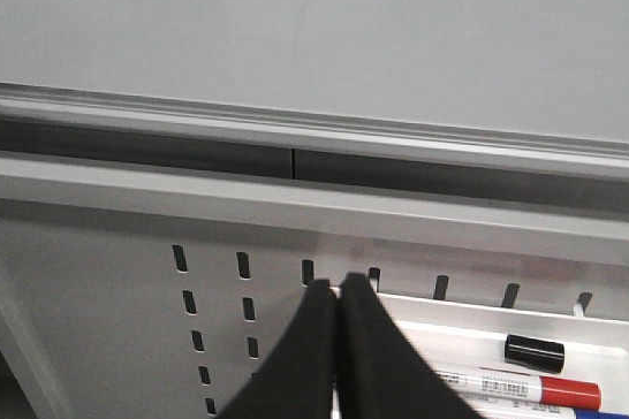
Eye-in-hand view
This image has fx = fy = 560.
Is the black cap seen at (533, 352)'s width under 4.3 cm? yes
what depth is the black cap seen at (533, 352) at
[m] 0.339 m
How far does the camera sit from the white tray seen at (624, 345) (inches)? 13.5 in
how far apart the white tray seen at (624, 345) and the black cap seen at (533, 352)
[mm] 56 mm
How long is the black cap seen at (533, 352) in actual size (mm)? 34 mm
